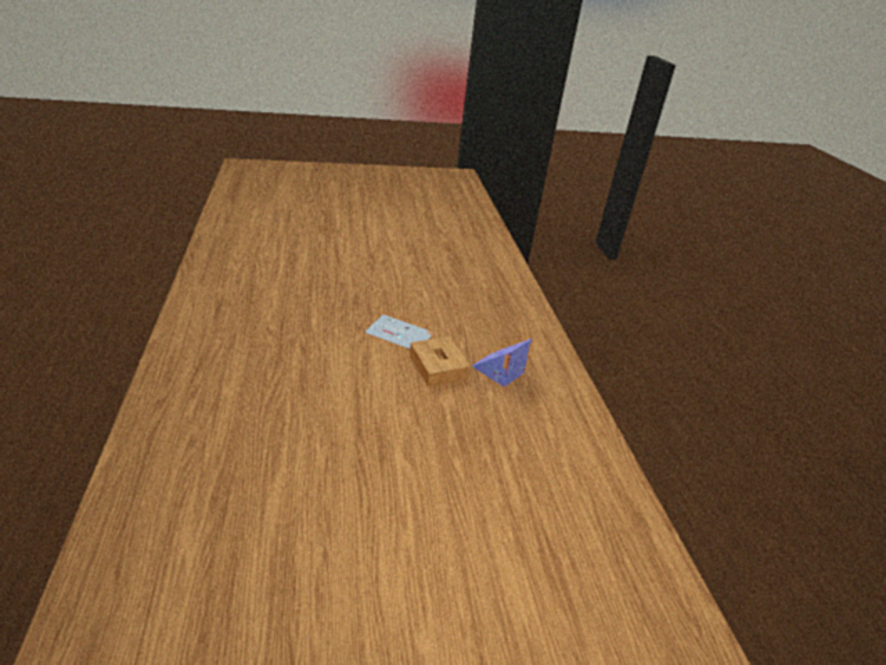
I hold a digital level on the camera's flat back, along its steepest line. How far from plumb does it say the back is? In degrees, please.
35°
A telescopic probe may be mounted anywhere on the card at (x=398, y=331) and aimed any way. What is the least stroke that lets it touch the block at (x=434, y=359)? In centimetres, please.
0.6 cm
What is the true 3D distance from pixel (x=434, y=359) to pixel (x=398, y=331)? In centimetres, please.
10.4 cm
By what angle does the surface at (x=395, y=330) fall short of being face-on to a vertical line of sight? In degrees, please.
0°
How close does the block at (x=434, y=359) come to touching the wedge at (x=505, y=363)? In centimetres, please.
1.6 cm
